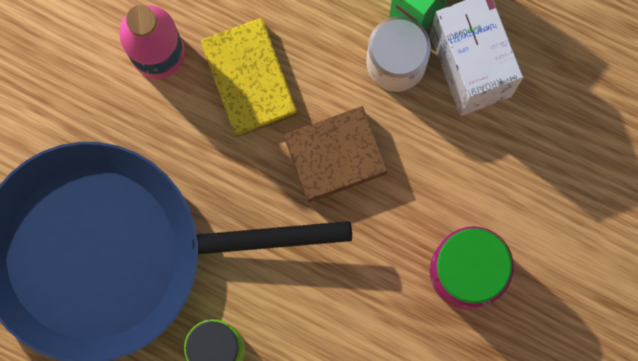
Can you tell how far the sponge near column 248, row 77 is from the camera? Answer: About 8.4 ft
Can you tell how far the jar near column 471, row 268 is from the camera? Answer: About 8.1 ft
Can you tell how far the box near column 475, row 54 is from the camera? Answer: About 8.0 ft
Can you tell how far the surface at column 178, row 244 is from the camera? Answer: About 8.4 ft
